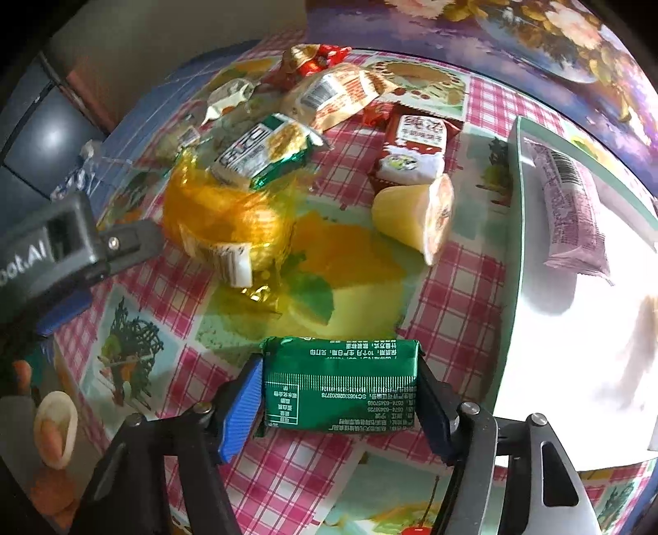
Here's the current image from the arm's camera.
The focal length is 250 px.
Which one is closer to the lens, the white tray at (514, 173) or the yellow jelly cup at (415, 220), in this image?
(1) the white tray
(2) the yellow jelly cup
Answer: (2)
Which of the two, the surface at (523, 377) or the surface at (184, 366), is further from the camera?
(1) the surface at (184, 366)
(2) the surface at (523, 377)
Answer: (1)
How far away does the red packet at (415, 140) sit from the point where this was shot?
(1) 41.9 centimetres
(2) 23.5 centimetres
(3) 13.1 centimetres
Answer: (3)
